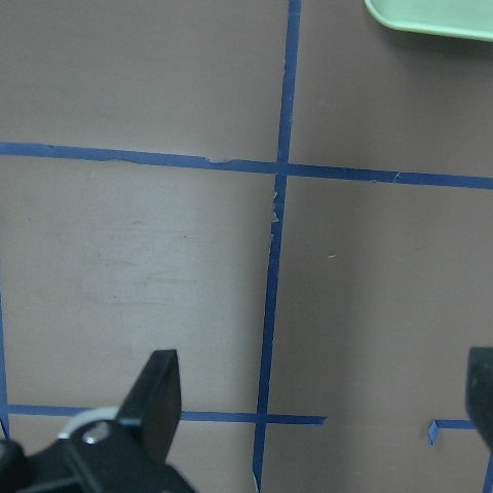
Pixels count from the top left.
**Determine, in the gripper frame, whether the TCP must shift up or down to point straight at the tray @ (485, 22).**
It's up in the gripper's frame.

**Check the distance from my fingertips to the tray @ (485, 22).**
I estimate 348 mm.

